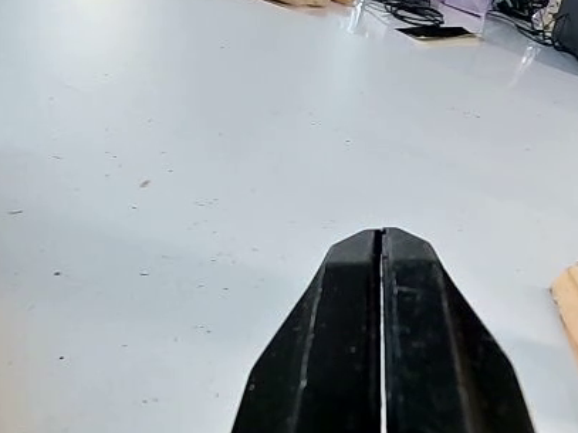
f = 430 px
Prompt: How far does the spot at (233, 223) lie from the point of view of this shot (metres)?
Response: 0.200

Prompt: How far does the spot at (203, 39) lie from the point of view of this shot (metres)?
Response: 0.369

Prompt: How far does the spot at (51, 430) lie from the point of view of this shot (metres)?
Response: 0.124

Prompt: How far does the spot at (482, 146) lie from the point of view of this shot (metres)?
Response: 0.335

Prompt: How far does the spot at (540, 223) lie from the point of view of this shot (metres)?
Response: 0.259

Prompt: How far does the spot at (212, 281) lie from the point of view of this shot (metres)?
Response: 0.172

